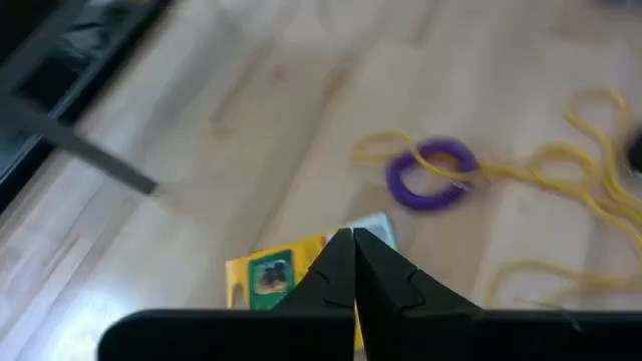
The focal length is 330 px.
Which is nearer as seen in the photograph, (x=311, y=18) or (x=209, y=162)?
(x=209, y=162)

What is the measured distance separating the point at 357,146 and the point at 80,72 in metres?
0.414

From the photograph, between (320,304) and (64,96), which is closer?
(320,304)

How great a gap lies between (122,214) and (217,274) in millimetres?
128

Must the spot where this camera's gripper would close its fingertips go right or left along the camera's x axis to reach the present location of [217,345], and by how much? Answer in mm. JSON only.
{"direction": "left", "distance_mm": 22}

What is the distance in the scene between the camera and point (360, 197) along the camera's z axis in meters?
0.219

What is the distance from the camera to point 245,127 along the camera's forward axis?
29.9 cm

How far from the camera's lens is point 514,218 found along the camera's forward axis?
0.171 m

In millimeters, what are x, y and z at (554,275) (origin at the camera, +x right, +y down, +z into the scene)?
(111, 44, 154)

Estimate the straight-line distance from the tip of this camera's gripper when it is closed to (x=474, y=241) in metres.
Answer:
0.096

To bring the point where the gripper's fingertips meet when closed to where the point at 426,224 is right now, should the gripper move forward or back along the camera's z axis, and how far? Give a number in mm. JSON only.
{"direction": "forward", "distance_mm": 77}

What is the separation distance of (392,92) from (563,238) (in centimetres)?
15.2

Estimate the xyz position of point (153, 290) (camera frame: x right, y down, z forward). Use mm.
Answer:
(-125, 78, 238)

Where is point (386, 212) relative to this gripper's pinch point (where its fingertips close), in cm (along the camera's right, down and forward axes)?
(2.9, -0.2, 9.2)

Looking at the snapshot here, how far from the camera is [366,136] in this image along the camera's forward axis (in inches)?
9.67

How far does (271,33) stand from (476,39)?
0.699 ft

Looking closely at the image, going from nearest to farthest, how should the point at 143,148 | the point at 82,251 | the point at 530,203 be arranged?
the point at 530,203 < the point at 82,251 < the point at 143,148

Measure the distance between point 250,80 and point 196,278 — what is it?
20.1 centimetres

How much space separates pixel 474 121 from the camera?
218 mm

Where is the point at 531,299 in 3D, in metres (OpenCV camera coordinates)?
(0.099, 0.055, 0.154)

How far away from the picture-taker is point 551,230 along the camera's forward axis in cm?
16.3

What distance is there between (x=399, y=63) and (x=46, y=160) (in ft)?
1.370

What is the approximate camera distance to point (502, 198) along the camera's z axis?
0.584 feet

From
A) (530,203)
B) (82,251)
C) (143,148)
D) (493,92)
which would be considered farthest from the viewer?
(143,148)

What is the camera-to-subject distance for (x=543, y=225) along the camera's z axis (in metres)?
0.165

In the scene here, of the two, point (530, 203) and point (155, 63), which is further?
point (155, 63)

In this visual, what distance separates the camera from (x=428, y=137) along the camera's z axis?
0.225m
